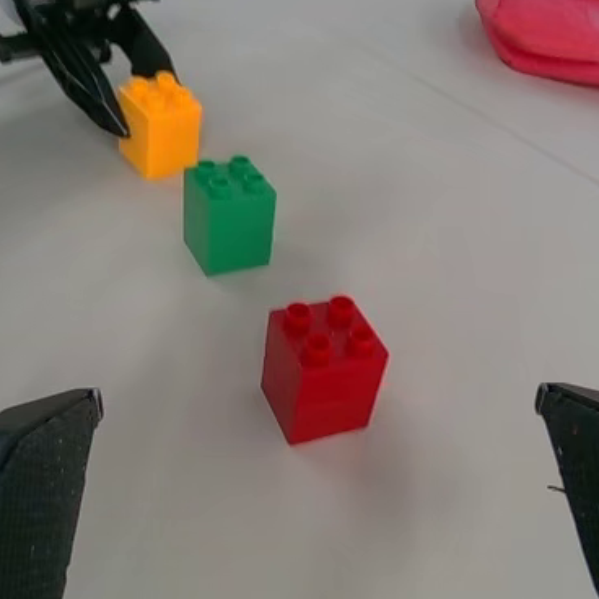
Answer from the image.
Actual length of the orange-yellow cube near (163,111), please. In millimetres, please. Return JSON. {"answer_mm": 52}
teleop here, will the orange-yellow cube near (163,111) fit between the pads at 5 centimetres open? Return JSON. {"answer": true}
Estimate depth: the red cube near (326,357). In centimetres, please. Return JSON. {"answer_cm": 20.1}
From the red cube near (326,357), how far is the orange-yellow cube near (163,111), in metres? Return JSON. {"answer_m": 0.185}
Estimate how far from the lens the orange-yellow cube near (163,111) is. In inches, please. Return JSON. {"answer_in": 12.5}
